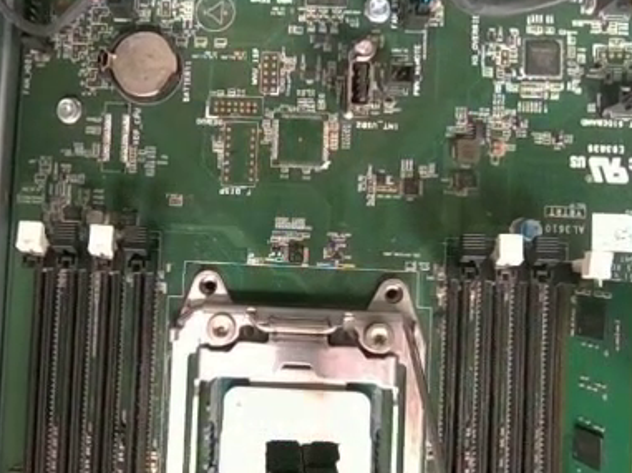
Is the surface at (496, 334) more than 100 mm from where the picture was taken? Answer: yes
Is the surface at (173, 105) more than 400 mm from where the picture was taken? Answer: no
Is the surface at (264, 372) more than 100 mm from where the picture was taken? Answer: yes
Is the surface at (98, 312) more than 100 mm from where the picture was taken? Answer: yes
